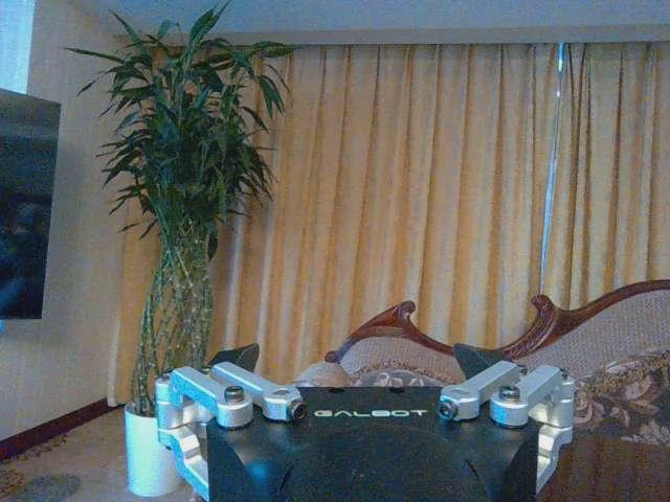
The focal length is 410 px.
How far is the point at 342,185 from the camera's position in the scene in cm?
242.9

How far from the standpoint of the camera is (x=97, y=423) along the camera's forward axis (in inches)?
94.62

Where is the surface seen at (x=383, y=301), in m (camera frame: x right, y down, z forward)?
(0.266, 0.256, 2.342)

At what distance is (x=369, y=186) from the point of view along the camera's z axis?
2.402 meters

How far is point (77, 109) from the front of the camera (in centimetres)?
219.7

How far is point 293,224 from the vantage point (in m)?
2.468

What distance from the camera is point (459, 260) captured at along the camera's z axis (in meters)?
2.303

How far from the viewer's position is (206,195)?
1.823 meters

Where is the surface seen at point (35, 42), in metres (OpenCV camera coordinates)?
(-1.422, -1.012, 1.928)

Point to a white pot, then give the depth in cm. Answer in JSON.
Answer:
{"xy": [146, 460], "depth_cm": 172.5}

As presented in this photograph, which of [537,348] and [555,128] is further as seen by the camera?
[555,128]

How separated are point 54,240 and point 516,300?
246.7 cm

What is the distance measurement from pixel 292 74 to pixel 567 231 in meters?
1.827

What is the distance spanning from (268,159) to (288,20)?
2.473ft

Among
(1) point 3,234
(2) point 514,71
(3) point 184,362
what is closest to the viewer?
(1) point 3,234

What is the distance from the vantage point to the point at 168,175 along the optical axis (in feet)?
5.684

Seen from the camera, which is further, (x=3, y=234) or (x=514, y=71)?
(x=514, y=71)

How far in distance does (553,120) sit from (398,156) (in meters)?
0.861
